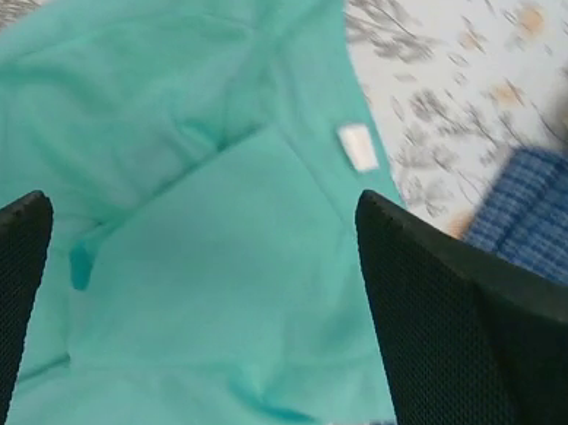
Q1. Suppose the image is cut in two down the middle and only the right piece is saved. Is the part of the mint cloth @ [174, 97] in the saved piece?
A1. no

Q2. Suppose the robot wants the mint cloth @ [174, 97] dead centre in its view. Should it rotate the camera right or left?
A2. left

